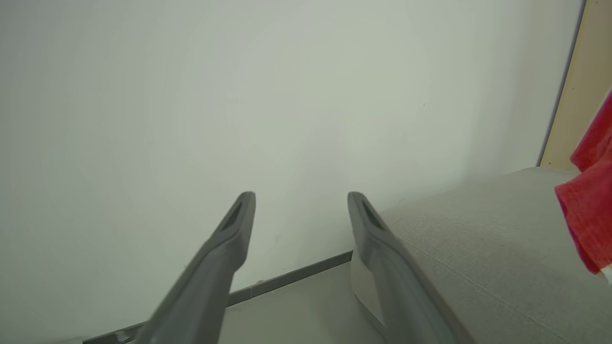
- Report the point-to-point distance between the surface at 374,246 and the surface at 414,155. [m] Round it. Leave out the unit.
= 0.96
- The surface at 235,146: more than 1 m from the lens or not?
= No.
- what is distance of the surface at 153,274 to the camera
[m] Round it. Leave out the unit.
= 0.60
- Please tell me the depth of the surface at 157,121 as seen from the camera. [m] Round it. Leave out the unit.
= 0.51
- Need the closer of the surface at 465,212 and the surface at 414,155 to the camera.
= surface at 465,212
